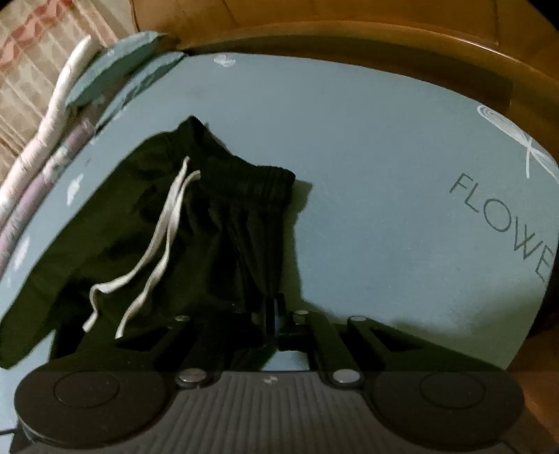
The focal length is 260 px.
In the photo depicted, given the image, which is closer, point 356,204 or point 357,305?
point 357,305

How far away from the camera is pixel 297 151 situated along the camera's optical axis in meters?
0.25

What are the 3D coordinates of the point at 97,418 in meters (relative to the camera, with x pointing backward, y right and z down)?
(-0.035, -0.036, 0.036)

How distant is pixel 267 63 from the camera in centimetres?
40.1

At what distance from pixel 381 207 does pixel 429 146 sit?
8.3 cm

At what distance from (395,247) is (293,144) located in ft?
0.49

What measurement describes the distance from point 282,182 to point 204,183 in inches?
2.80

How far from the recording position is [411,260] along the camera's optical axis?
0.16 meters

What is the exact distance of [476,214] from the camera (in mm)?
147

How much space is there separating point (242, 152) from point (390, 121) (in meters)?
0.16

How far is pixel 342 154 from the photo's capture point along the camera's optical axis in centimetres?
22.3

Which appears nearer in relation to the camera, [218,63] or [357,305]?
[357,305]

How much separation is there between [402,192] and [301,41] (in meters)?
0.33

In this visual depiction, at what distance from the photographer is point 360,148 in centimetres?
21.8

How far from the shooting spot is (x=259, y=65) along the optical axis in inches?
16.04

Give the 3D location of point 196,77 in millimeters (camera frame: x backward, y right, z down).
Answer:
(-521, -180, -394)

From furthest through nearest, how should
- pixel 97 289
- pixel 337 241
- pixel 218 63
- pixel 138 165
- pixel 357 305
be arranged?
pixel 218 63 > pixel 138 165 > pixel 97 289 > pixel 337 241 > pixel 357 305

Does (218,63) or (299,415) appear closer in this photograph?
(299,415)

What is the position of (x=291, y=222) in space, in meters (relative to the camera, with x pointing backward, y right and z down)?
(-0.205, 0.016, -0.014)

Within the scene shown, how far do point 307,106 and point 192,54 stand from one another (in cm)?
73.6

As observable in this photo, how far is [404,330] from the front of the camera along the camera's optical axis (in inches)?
5.43

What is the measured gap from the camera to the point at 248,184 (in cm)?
19.3

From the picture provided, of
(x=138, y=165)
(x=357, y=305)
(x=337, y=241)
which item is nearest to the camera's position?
(x=357, y=305)
